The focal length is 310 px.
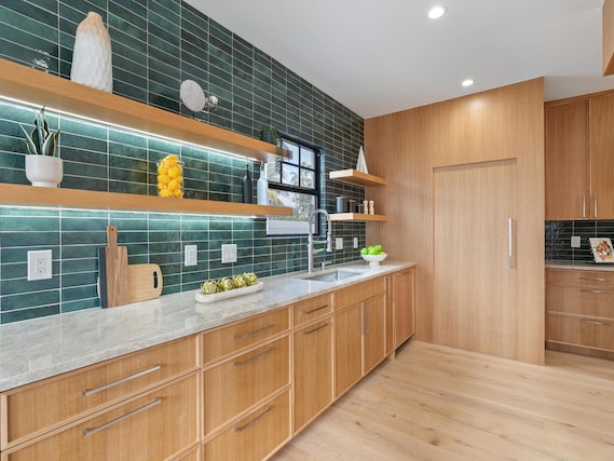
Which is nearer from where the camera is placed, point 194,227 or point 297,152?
point 194,227

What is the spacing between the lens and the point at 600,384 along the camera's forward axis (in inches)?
98.5

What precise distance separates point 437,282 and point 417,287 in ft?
0.75

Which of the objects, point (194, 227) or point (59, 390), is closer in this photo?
point (59, 390)

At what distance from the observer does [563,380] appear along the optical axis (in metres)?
2.57

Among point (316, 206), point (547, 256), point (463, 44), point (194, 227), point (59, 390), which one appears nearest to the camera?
point (59, 390)

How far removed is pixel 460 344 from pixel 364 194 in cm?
195

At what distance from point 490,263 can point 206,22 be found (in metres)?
3.16

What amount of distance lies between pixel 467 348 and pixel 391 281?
1177mm

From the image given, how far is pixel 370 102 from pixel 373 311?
220 centimetres

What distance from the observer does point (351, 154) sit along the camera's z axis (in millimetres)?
3597

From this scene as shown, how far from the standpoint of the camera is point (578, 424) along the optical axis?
1997mm

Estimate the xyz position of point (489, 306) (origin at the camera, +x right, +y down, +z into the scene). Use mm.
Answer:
(1819, 752, 3086)

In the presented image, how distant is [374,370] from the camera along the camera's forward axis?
9.08 ft

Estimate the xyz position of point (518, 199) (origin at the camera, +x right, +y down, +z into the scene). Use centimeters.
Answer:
(199, -29, 291)

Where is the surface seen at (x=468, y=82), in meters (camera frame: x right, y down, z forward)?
(1.51, -1.38, 2.90)

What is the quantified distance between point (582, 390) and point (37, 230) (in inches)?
145

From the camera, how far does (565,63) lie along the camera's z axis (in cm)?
258

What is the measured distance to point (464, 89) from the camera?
3.03 metres

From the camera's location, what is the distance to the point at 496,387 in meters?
2.48

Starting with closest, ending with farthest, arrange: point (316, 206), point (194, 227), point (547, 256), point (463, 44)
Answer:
point (194, 227), point (463, 44), point (316, 206), point (547, 256)

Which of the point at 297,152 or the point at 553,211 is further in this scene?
the point at 553,211

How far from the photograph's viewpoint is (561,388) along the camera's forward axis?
8.04 ft
